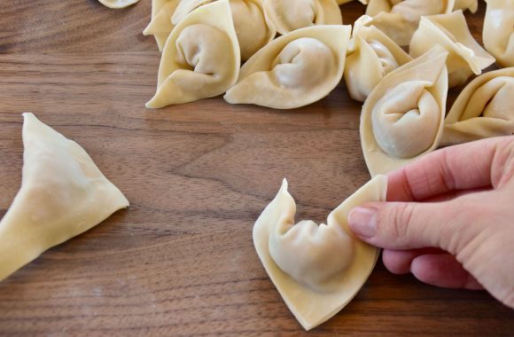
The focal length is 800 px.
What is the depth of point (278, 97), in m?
0.460
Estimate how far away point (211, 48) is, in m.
0.457
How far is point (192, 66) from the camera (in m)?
0.473
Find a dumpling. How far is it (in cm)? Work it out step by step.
Location: (315, 255)
Endpoints: (294, 316), (379, 176)
Apparent size = sqrt((379 - 294)^2 + (316 - 176)^2) = 164 px
Actual size: about 8.0 cm
Distance = focal length * actual size / apparent size = 800 * 8.0 / 164 = 39.0 cm
